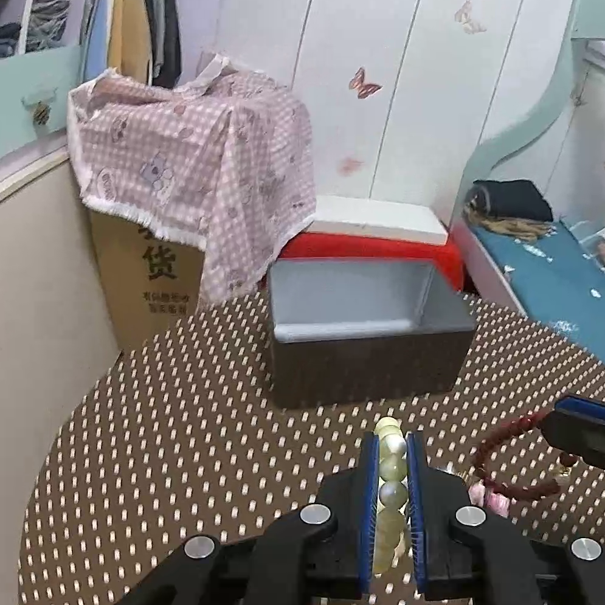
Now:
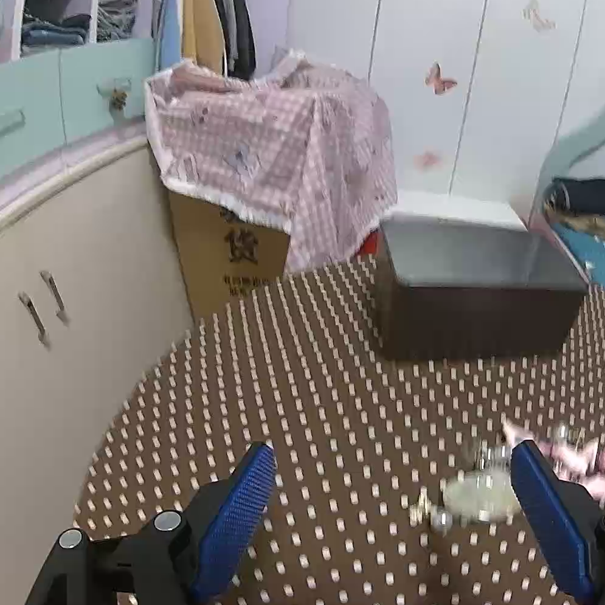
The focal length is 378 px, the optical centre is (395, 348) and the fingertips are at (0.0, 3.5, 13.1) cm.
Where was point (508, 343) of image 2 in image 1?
[398, 383]
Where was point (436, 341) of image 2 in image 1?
[326, 386]
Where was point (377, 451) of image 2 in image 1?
[267, 501]
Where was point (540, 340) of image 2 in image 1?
[430, 380]
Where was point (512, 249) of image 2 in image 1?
[408, 285]
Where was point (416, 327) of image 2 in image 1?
[302, 375]
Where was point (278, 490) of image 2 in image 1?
[181, 542]
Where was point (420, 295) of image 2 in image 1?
[299, 349]
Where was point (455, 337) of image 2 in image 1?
[345, 382]
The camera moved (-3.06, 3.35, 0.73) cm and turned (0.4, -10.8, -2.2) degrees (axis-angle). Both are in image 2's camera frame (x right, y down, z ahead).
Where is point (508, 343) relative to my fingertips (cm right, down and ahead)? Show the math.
Match in image 1: (398, 383)
Lens distortion: small
Without the rotation = (398, 383) rotated by (-0.4, 10.8, 2.2) degrees = (469, 388)
Parallax in y = 388 - 343 = 45 px
Pixels from centre = 388 - 348 = 40 px
Depth = (focal length × move down - pixels from centre × move ahead) / parallax = (378 × 3.35 - 40 × 0.73) / 45 = (1266.3 - 29.2) / 45 = 1237.1 / 45 = 27.5 cm
Right of the camera ≈ 8.5 cm
Down from the camera ≈ -0.4 cm
Offset = (right, down, depth) - fingertips = (8.5, -0.4, 27.5) - (0.0, 3.5, 13.1) = (8.5, -3.9, 14.4) cm
Is that point where the fingertips would close? no
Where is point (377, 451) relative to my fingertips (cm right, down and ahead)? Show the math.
Match in image 1: (267, 501)
Lens distortion: too large to triangulate
Depth ≈ 21.5 cm
Right of the camera ≈ -1.1 cm
Down from the camera ≈ 6.0 cm
Offset = (right, down, depth) - fingertips = (-1.1, 6.0, 21.5) - (0.0, 3.5, 13.1) = (-1.1, 2.5, 8.4) cm
Is that point where the fingertips would close? no
